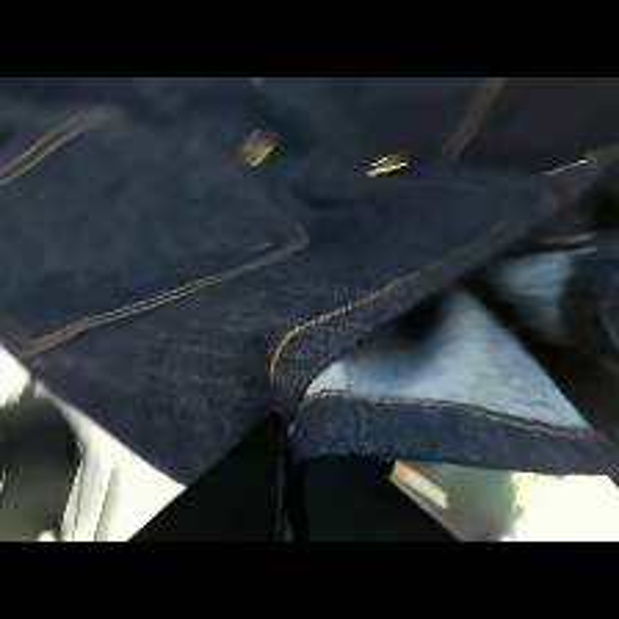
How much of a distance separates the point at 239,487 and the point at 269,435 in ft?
0.094

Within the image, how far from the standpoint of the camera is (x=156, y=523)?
0.104 m

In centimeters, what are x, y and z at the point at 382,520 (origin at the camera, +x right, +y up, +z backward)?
(1.9, -2.9, -10.5)

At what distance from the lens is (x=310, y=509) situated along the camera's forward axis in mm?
111

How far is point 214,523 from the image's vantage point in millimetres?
104

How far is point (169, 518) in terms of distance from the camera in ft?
0.349

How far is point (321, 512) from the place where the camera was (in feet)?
0.361

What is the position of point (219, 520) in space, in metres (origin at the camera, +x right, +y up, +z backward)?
(-0.008, -0.029, -0.105)

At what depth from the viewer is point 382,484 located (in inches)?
4.66

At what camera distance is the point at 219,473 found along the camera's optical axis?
123 mm

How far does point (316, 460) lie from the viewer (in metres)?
0.131

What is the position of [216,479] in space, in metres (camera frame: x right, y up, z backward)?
(-0.010, -0.026, -0.121)

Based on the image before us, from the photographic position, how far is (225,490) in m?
0.116
